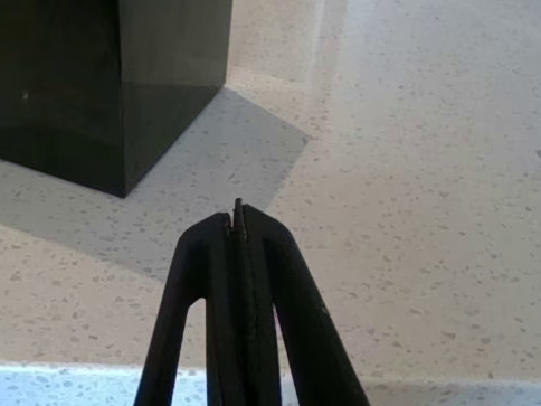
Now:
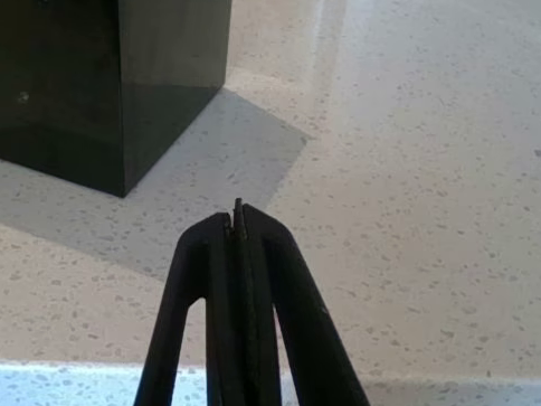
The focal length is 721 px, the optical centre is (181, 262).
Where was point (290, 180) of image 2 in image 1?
[291, 180]
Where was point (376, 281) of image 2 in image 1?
[377, 282]
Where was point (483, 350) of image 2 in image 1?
[485, 352]
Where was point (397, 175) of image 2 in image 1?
[398, 175]
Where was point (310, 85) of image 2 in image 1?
[311, 85]
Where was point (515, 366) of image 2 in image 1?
[517, 368]
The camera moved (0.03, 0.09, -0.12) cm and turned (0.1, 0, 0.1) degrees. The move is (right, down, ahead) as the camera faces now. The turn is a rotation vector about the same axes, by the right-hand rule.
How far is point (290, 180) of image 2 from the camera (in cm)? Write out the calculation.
In image 1: (291, 180)
Lens distortion: small
Corrected for the turn = (291, 180) rotated by (-0.1, 0, -0.1) degrees = (291, 181)
Disparity in x = 291 - 290 = 1 px, too small to triangulate
Estimated depth ≈ 35.8 cm
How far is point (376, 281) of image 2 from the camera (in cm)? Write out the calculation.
In image 1: (377, 282)
Lens distortion: small
Corrected for the turn = (377, 282) rotated by (-0.1, 0, -0.1) degrees = (377, 283)
Disparity in y = 283 - 281 = 2 px, too small to triangulate
Estimated depth ≈ 30.7 cm
